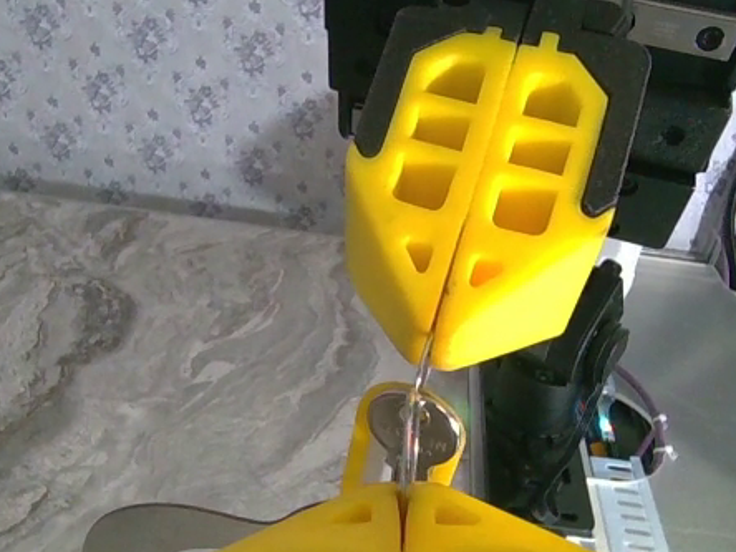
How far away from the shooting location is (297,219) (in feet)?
2.604

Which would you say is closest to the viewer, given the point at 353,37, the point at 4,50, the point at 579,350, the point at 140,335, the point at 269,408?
the point at 353,37

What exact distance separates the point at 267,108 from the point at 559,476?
49.3 cm

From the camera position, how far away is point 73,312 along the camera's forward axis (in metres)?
0.559

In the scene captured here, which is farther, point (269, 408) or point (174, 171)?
point (174, 171)

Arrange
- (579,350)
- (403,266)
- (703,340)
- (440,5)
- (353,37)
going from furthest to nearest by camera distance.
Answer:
(703,340), (579,350), (353,37), (440,5), (403,266)

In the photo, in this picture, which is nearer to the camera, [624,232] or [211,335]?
[624,232]

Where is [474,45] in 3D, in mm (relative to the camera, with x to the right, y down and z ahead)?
(21, -46, 129)

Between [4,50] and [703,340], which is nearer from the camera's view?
[703,340]

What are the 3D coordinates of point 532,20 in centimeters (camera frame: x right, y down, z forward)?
(3.4, -5.2, 13.1)

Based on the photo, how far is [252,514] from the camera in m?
0.410

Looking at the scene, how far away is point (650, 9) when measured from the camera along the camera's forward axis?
14.5cm

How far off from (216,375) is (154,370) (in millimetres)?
48

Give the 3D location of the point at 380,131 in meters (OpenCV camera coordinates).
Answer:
(0.002, -0.027, 0.123)

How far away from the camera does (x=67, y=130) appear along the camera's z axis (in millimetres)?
765

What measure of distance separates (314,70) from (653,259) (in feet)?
1.424

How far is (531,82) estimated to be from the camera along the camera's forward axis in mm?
126

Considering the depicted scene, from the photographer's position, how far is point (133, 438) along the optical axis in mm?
452

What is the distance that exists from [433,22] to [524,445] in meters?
0.379

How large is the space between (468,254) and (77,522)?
0.375 meters

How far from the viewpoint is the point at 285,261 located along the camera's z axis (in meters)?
0.657

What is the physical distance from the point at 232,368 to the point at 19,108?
46.2 centimetres

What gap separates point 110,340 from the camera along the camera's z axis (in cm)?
53.4
